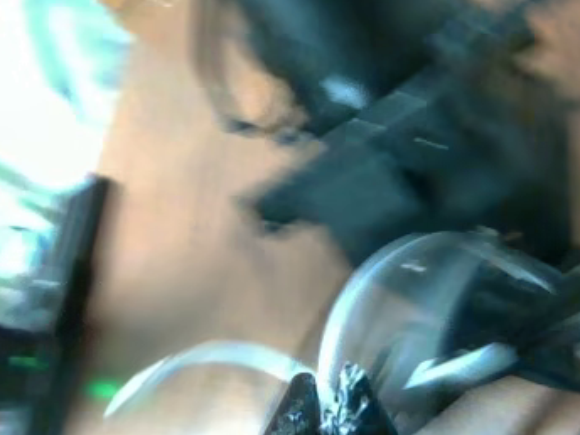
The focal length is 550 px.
1. Is the spot at pixel (x=543, y=155) more in the foreground than the spot at pixel (x=120, y=250)? True or false?
True
2. Which one is less deep in the scene, the spot at pixel (x=444, y=49) or the spot at pixel (x=198, y=375)? Use a full sentence.
From the camera's viewpoint, the closer of the spot at pixel (x=444, y=49) and the spot at pixel (x=198, y=375) is the spot at pixel (x=444, y=49).
3. How far does the spot at pixel (x=445, y=48) lie from the point of view of this shot in centimeters? A rough figure will do. Use a full sentence.
Seen from the camera, the spot at pixel (x=445, y=48) lies at a depth of 14 centimetres.
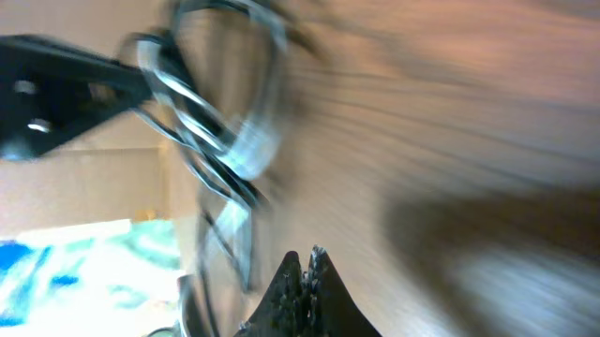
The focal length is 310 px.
4. Is the spot at pixel (x=152, y=23) more in the foreground than the spot at pixel (x=355, y=90)? True or false?
False
5. Which one is less deep in the scene, the spot at pixel (x=109, y=136) or the spot at pixel (x=103, y=69)? Use a full sentence.
From the camera's viewpoint, the closer of the spot at pixel (x=109, y=136) and the spot at pixel (x=103, y=69) is the spot at pixel (x=103, y=69).
6. How far does the spot at pixel (x=345, y=229) lie from the point of view of this shot in centimeters? A rough figure will do. Use a full sentence.
Seen from the camera, the spot at pixel (x=345, y=229) lies at a depth of 12 centimetres.
